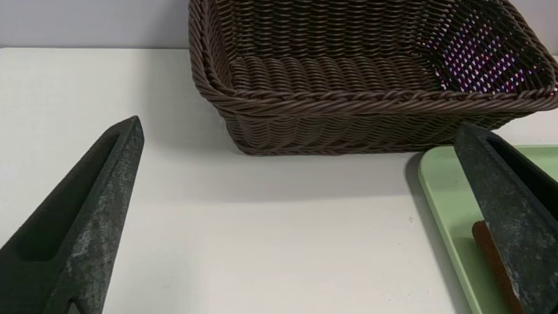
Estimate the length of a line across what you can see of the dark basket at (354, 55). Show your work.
Physical size: about 29.6 cm
Edges: (191, 57), (549, 54)
Apparent size = sqrt((549 - 191)^2 + (57 - 54)^2) = 358 px
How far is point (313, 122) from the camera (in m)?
0.325
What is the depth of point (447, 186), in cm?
37.3
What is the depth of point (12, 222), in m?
0.320
